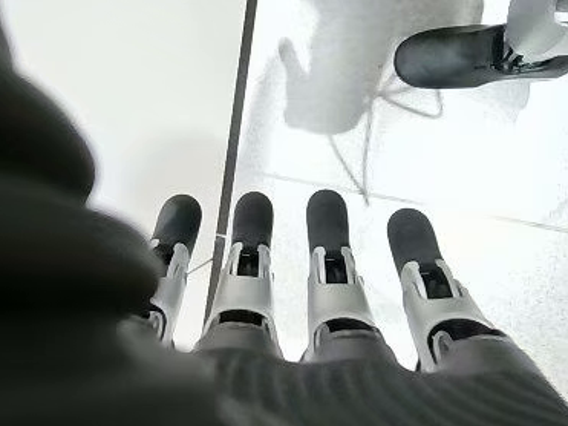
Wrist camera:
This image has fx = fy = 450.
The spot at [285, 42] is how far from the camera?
about 56.0 cm
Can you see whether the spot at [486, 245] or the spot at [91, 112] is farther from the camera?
the spot at [486, 245]
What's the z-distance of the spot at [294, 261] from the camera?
about 59.4 cm
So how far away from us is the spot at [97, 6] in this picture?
about 29.9 cm
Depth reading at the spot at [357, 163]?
about 56.4 cm
